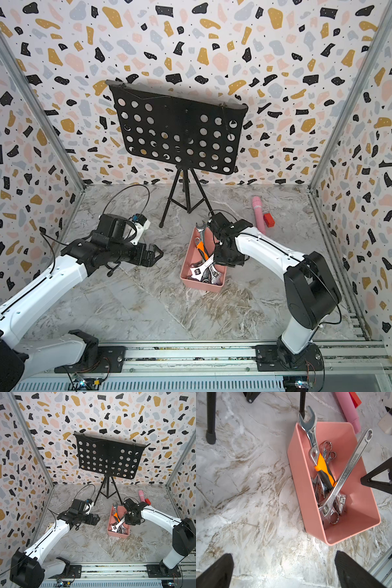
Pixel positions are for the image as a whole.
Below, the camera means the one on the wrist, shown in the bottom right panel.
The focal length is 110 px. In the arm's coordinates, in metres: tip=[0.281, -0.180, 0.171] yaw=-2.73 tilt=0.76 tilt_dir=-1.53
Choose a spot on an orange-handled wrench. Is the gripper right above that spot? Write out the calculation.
Orange-handled wrench: at (323, 467)
Going straight down, the gripper lands at: (260, 536)
Error right in the picture ≈ 0.108 m
Error up in the picture ≈ 0.128 m
Picture right, in the arm's axes = (cos(yaw), sin(yaw)) = (cos(-2.73), sin(-2.73)) = (-0.916, -0.400)
Picture up, in the arm's axes = (-sin(yaw), cos(yaw)) = (0.400, -0.916)
Move = error right × picture right + error up × picture up = 0.108 × (-0.916, -0.400) + 0.128 × (0.400, -0.916) = (-0.048, -0.160) m
New position = tip + move = (0.281, -0.180) + (-0.048, -0.160) = (0.233, -0.340) m
Length of the move = √((-0.048)² + (-0.160)²) = 0.167 m
Lined up (within 0.02 m)? 0.167 ≥ 0.02, so no
